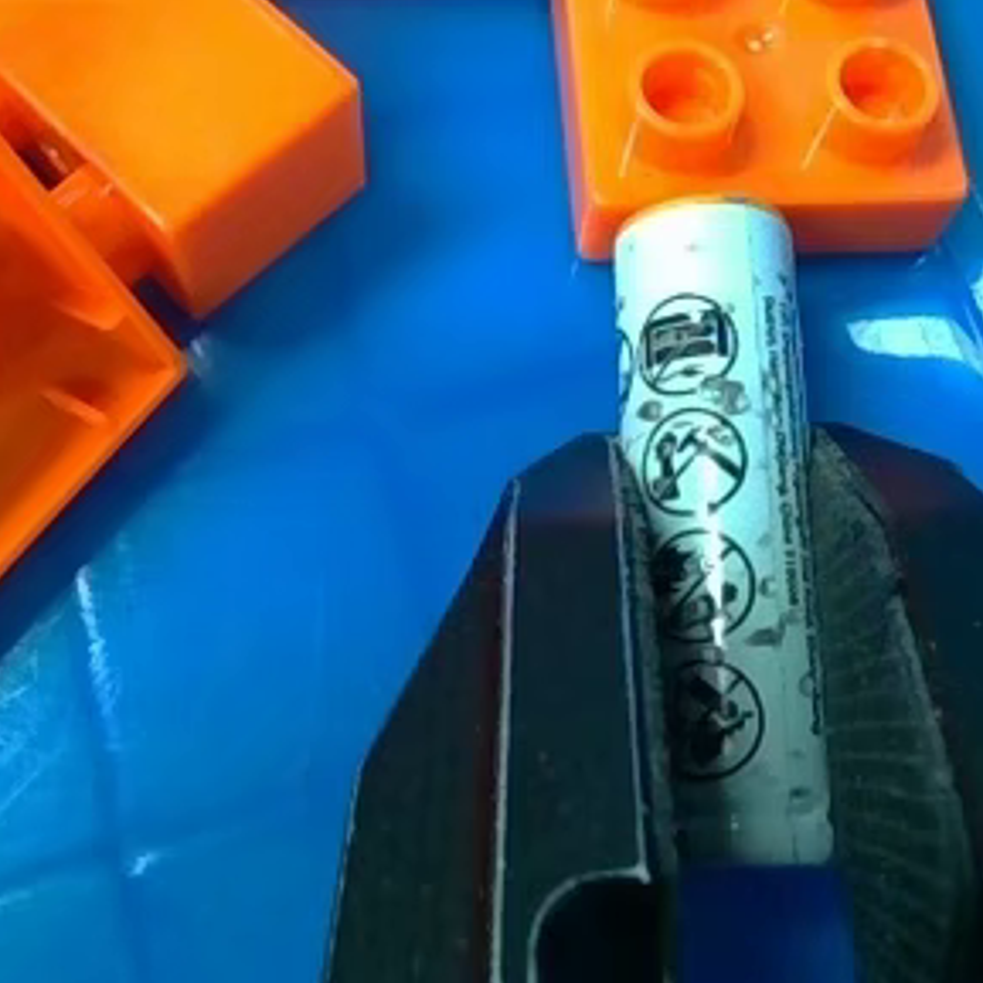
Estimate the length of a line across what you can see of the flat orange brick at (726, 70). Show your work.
Actual size ≈ 3.3 cm
Edge pixels: (561, 74), (945, 65)
Size in pixels = √((945 - 561)² + (74 - 65)²) = 384 px
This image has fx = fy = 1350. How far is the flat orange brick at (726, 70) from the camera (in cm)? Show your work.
Distance from the camera = focal length · actual size / size in pixels = 1350 · 3.3 / 384 = 11.6 cm
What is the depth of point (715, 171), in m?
0.112
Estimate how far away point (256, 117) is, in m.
0.104
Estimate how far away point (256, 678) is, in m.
0.101
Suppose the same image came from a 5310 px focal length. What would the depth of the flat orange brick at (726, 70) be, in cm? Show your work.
Distance from the camera = focal length · actual size / size in pixels = 5310 · 3.3 / 384 = 45.6 cm
